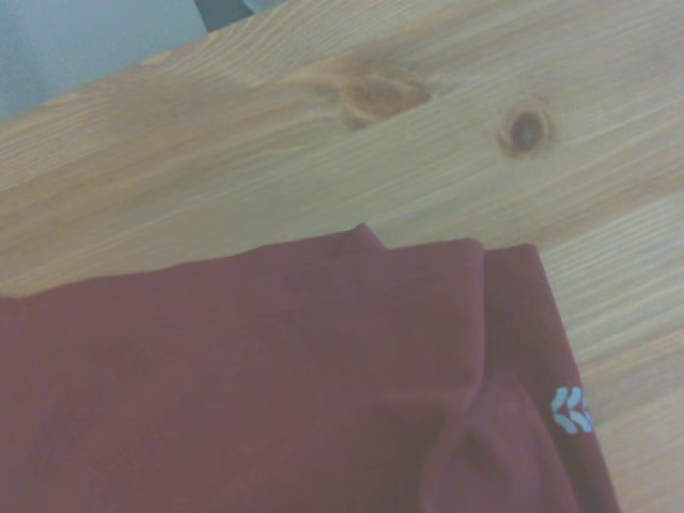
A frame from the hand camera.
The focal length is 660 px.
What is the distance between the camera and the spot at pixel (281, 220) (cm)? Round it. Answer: 26 centimeters.
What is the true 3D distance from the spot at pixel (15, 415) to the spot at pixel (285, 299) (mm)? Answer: 107 millimeters.
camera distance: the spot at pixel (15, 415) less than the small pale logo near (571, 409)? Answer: Nope.
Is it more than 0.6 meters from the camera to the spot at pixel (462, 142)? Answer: Nope.
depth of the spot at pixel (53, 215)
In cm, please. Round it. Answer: 28 centimeters.
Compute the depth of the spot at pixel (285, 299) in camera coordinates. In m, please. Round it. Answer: 0.24 meters.
